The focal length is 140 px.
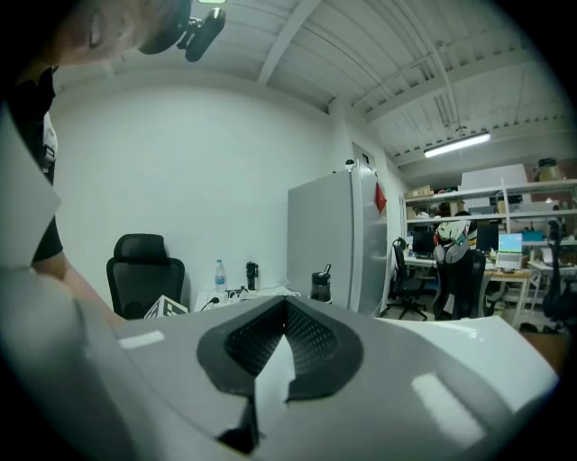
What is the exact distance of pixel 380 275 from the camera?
76.6cm

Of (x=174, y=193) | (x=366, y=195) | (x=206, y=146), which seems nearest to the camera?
(x=366, y=195)

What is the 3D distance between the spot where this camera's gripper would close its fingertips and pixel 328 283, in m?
0.416

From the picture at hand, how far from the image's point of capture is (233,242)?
90.7 cm

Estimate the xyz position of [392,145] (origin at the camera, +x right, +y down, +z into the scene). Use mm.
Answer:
(2111, -1682, 2083)

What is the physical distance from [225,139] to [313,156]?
0.824m

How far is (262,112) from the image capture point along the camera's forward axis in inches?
40.16

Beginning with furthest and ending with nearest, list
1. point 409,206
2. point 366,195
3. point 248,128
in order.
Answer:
point 409,206
point 248,128
point 366,195

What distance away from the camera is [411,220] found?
6.967 feet

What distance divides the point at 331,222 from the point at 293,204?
1.133ft

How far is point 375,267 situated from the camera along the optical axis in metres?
0.673

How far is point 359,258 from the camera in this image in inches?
22.22

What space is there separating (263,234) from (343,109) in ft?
5.682

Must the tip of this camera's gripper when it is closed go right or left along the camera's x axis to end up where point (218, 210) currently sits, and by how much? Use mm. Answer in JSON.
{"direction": "left", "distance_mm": 465}

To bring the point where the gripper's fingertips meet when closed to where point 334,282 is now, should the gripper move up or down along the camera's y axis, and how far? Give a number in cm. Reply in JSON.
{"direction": "down", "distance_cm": 22.6}

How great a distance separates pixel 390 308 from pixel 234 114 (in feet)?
10.177

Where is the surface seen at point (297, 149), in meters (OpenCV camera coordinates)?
(0.095, -0.744, 1.176)

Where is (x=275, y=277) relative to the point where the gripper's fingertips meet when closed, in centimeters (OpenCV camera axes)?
(-9.2, 33.7, 93.2)

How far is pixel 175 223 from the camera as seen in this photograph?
732 mm

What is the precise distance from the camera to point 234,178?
918mm

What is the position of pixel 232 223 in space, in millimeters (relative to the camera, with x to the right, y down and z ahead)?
(-387, -34, 906)

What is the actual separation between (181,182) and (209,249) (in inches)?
19.60

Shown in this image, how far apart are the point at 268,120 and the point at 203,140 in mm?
611

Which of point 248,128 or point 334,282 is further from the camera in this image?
point 248,128

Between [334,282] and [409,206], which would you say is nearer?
[334,282]

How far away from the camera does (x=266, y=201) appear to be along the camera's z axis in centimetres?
102.7

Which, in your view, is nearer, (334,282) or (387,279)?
(334,282)
